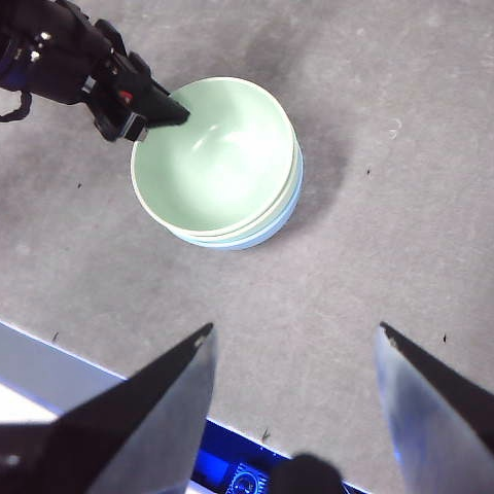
Prompt: What about the top green bowl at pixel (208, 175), within 50 cm of the jaw tips?
(1) Yes
(2) No
Response: 1

